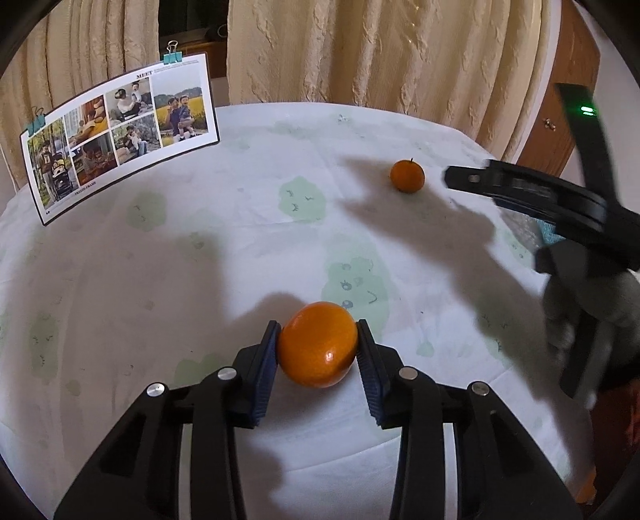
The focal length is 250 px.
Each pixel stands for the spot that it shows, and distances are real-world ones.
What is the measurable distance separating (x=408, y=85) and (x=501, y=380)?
724 mm

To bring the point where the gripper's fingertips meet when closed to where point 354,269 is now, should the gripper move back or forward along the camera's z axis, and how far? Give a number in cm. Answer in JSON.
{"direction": "forward", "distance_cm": 4.5}

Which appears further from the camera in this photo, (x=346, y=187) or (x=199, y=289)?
(x=346, y=187)

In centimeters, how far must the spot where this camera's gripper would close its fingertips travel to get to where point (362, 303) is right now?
4.1

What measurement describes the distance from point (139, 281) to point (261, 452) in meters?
0.140

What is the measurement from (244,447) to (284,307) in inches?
3.44

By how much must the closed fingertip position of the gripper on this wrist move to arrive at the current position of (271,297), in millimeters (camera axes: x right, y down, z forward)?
(-29, -14, 23)

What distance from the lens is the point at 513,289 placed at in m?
0.178

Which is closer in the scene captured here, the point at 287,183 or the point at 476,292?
the point at 476,292

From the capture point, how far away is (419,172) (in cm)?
23.6

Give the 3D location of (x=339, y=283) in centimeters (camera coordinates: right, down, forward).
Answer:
(1.5, 1.3, 16.6)

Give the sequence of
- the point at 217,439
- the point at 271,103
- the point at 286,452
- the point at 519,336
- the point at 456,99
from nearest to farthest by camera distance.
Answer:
1. the point at 217,439
2. the point at 286,452
3. the point at 519,336
4. the point at 271,103
5. the point at 456,99

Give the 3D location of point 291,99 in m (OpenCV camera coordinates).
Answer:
(-0.065, -0.416, 0.519)

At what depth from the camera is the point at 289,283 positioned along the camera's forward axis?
0.162m

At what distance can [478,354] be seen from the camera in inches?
5.40

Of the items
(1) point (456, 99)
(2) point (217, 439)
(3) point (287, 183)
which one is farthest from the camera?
(1) point (456, 99)

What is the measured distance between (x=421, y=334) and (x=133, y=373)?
184mm

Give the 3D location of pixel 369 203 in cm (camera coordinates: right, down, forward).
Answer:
(5.1, -5.8, 22.9)

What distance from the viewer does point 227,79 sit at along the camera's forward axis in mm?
415

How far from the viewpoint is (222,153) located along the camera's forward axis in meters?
0.274

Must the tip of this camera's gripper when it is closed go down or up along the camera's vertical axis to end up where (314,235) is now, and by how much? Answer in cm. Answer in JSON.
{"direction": "up", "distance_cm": 5.7}

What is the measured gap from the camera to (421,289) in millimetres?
169

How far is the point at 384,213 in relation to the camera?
221 millimetres

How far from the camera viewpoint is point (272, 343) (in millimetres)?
102

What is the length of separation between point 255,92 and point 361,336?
2.176ft

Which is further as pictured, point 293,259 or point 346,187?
point 346,187
